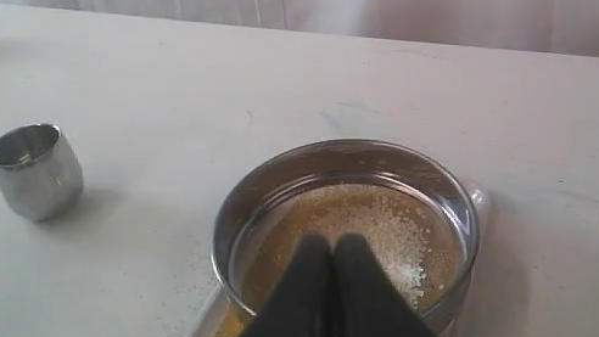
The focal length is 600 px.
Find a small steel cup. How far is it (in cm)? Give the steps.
Pixel: (37, 169)
Edge pixels: (16, 129), (58, 214)
Apparent size = sqrt((58 - 16)**2 + (214 - 129)**2) = 95 px
True size ~ 8.9 cm
Distance from the camera = focal length * true size / apparent size = 600 * 8.9 / 95 = 56.2 cm
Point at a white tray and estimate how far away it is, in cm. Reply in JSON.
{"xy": [205, 327], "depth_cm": 45.9}
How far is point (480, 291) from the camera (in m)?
0.466
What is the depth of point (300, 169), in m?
0.553
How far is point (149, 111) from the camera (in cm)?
72.5
